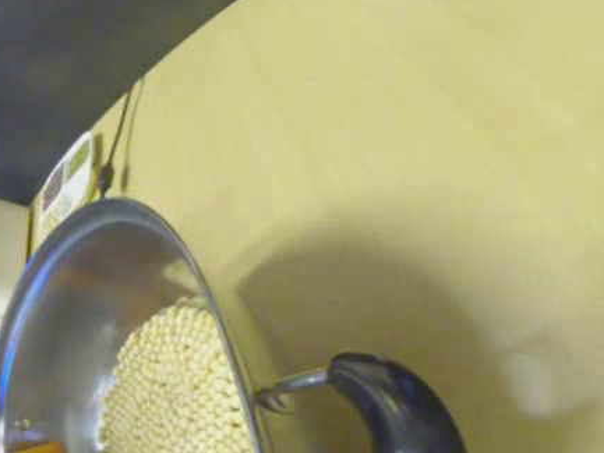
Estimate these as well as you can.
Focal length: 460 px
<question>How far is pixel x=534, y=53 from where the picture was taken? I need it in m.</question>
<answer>Its depth is about 0.278m.</answer>
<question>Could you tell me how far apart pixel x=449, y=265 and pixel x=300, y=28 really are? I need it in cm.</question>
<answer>The distance is about 35.4cm.</answer>
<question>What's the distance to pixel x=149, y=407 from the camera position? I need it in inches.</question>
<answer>Approximately 9.5in.</answer>
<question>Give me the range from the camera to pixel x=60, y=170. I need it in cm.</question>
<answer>Depth: 67.6cm.</answer>
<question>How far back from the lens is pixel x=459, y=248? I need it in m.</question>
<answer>The depth is 0.258m.</answer>
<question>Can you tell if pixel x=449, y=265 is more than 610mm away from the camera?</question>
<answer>Nope</answer>
